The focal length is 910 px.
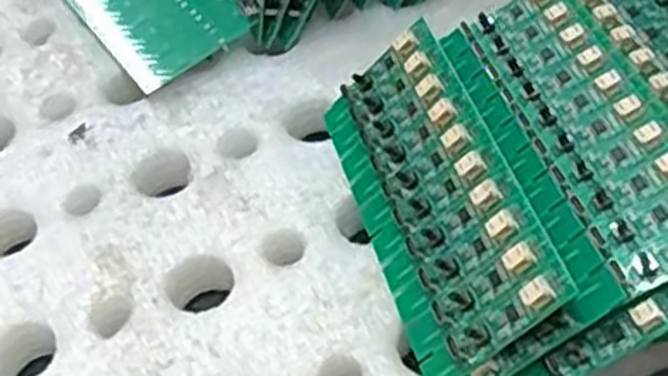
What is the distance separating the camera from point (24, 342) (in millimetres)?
344

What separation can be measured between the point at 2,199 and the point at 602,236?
0.248m

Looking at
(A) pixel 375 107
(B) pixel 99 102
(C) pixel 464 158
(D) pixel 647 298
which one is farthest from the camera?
(B) pixel 99 102

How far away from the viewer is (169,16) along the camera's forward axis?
0.438 metres

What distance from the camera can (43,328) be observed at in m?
0.347

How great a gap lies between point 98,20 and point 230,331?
19.7 cm

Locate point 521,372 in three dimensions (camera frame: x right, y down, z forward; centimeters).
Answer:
(6.1, 6.0, 30.2)

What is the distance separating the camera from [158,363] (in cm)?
32.9

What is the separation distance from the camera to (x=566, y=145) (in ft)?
1.066

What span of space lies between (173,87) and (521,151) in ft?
0.556

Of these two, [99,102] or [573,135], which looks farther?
[99,102]

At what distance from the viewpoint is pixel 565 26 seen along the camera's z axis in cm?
35.2

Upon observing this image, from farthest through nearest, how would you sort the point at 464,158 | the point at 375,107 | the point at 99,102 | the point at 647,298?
the point at 99,102, the point at 375,107, the point at 464,158, the point at 647,298

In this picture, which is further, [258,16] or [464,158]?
[258,16]

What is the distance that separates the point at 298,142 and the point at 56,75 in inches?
5.25

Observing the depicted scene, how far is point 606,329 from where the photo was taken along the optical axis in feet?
0.969

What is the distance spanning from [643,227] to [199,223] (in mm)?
170

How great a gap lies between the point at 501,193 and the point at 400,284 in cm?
5.1

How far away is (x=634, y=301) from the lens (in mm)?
289

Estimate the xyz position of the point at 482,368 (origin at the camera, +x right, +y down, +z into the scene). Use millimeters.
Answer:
(49, 59, 303)

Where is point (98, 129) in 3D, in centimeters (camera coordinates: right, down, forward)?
(-10.7, -2.6, 40.9)

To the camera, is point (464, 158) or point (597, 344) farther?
point (464, 158)

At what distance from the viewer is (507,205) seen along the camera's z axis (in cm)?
30.7
